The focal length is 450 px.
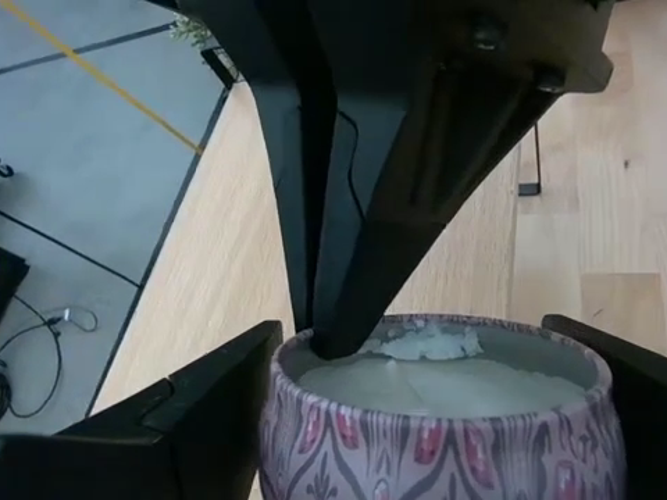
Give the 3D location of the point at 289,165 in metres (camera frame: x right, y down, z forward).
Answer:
(-0.008, -0.016, 0.087)

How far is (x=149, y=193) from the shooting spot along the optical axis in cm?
208.7

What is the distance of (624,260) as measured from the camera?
293 millimetres

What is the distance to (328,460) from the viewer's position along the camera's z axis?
0.07 metres

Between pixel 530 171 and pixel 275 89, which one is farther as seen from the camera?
pixel 530 171

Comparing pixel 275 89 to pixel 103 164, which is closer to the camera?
pixel 275 89

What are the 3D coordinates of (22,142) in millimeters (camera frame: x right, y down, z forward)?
(-1894, -659, 2879)

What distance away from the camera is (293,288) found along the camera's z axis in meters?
0.09

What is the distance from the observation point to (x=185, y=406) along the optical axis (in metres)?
0.07

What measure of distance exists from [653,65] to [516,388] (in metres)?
0.40

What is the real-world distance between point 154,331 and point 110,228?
2.06 metres

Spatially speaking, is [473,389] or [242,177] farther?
[242,177]

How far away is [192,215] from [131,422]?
22.1 cm

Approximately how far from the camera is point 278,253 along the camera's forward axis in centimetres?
23.0

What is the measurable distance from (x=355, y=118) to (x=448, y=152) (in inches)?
0.84

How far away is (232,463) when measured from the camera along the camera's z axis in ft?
0.26

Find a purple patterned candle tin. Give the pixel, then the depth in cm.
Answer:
(446, 404), 8.3 cm

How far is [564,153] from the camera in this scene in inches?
13.80
